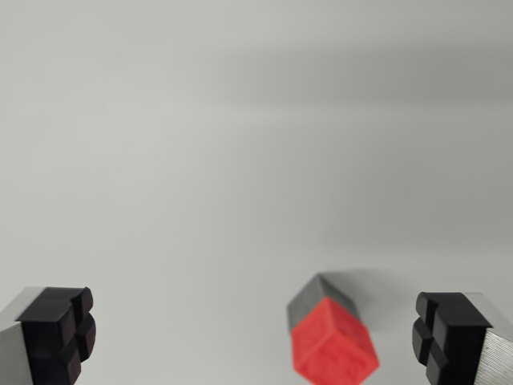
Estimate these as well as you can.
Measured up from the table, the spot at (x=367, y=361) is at 10 cm.
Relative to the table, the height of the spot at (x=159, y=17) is 0 cm.
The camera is 41 cm above the table.
